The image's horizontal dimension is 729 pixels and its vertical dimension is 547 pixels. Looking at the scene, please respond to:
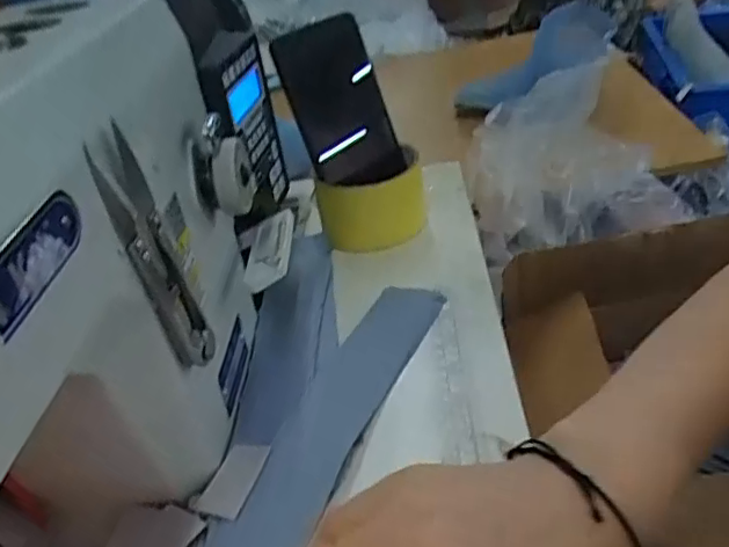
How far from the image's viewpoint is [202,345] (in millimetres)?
313

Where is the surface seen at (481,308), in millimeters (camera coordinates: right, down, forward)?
(78, 23, 453)

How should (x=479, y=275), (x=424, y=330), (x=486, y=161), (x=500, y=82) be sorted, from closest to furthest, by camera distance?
(x=424, y=330) < (x=479, y=275) < (x=486, y=161) < (x=500, y=82)

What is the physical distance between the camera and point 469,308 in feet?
1.482

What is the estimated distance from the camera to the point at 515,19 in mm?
1319

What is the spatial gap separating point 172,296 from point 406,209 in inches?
10.39

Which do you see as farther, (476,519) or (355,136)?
(355,136)

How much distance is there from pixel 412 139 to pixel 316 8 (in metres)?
0.262

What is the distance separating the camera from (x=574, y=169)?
0.584 m

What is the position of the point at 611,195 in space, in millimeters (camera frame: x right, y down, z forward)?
(210, -67, 582)

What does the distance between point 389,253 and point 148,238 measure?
26.5cm

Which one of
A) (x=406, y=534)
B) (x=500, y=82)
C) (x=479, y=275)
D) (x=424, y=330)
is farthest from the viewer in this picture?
(x=500, y=82)

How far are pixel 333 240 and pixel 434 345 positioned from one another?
146 mm

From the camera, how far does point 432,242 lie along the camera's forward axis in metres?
0.518

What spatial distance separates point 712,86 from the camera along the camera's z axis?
2.844ft

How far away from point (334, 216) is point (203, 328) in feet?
0.738

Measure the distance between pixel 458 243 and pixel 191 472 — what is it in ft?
0.872

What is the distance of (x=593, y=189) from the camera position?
58.6 cm

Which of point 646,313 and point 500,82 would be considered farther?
point 500,82

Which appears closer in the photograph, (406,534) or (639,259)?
(406,534)

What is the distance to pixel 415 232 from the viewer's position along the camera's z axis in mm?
529

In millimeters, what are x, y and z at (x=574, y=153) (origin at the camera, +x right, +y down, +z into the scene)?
(184, -105, 599)

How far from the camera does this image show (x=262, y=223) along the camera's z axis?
1.400 feet
